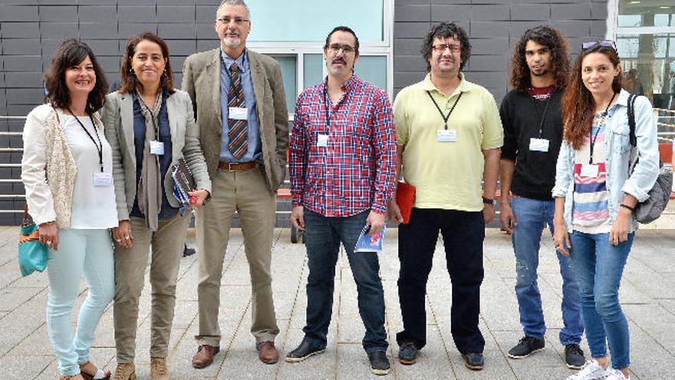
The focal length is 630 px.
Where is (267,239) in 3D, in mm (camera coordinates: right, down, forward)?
(-402, 281, 3611)

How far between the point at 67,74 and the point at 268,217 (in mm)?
1301

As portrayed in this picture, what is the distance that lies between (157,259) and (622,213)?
226 cm

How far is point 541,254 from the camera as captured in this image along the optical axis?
622cm

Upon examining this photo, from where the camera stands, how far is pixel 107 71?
727 centimetres

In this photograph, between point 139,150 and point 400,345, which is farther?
point 400,345

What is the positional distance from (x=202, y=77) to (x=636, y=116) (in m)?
2.19

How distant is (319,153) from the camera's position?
11.0 feet

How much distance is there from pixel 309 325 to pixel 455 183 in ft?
3.91

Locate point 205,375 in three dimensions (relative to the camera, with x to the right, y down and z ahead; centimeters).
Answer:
(-71, 100, 340)

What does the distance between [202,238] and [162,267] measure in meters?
0.36

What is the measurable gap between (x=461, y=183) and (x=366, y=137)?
56 centimetres

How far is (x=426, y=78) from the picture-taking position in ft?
11.2

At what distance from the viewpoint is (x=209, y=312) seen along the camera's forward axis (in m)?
3.58

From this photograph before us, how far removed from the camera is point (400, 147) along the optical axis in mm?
3477

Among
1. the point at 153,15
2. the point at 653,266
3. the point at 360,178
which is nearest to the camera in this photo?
the point at 360,178

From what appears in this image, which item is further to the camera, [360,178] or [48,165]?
[360,178]

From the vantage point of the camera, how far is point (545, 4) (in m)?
7.18

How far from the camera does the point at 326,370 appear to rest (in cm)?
347

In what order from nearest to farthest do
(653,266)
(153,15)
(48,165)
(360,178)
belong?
(48,165), (360,178), (653,266), (153,15)

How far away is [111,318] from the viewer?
425 centimetres

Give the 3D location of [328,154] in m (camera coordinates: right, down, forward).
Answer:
(-0.05, -0.19, 3.32)

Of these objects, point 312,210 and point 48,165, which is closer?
point 48,165
